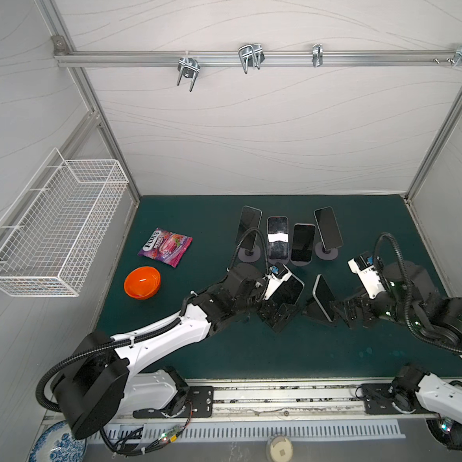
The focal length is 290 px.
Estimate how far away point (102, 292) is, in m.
1.01
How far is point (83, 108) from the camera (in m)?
0.91
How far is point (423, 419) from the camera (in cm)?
73.1
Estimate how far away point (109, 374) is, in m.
0.41
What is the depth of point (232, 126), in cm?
99.5
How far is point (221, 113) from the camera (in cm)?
97.3
